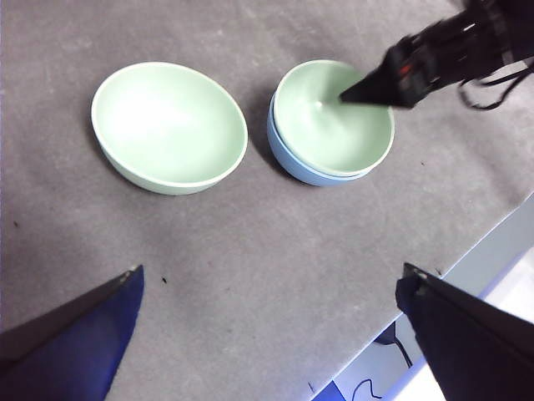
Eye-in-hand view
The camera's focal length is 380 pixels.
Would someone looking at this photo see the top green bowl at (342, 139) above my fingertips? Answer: yes
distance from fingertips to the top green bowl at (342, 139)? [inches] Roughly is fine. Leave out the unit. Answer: 14
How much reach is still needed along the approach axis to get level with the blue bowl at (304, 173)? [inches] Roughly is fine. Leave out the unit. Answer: 11
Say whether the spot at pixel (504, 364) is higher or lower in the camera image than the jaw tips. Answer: lower
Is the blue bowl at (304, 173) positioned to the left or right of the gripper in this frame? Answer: right
